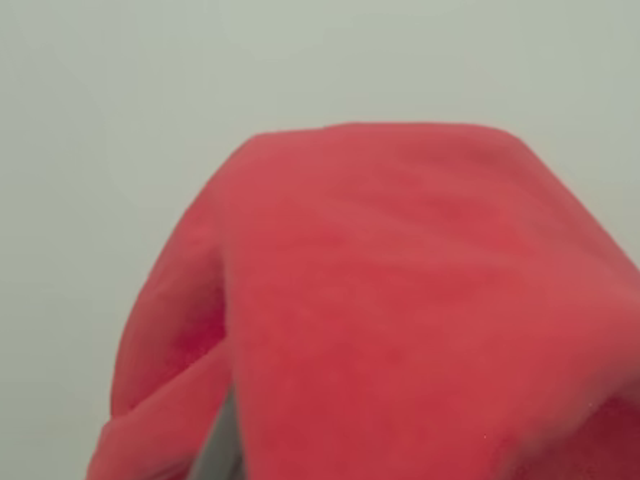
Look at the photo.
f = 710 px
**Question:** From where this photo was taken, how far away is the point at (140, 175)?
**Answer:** approximately 71.6 cm

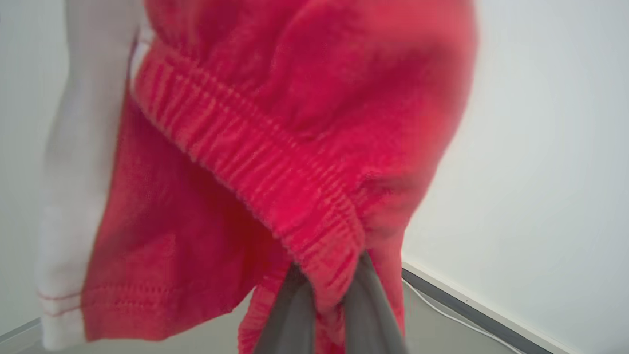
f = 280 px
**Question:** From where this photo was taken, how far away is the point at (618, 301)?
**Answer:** approximately 45.1 cm

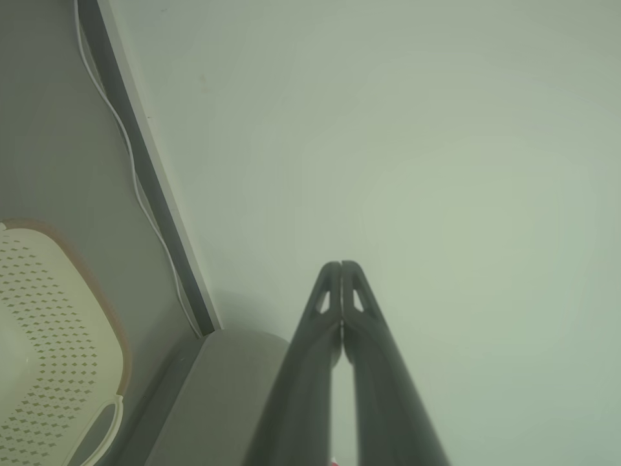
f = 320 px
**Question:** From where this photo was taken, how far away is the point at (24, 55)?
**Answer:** approximately 53.7 cm

